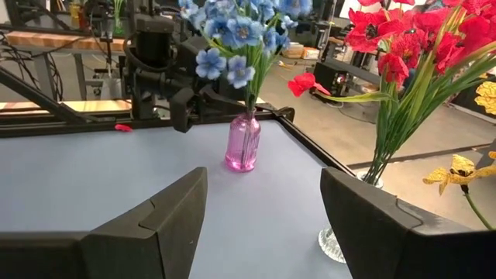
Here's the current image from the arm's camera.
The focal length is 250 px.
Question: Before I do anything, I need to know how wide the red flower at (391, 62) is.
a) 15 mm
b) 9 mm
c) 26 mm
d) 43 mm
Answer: c

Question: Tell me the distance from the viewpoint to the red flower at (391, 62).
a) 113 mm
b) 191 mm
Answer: b

